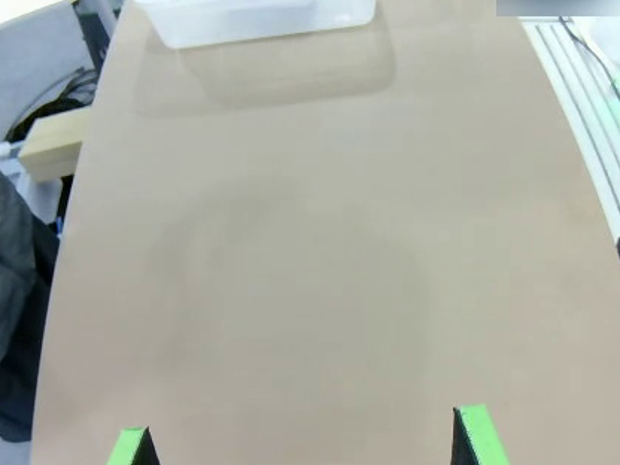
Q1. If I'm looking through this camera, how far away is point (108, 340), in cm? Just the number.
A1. 50.2

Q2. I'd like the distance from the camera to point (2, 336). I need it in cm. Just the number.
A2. 61.0

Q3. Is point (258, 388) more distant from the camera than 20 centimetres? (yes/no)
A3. yes

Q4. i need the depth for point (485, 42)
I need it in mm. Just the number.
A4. 672

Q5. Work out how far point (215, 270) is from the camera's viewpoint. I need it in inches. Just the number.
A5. 20.9

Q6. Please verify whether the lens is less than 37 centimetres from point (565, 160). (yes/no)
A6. no

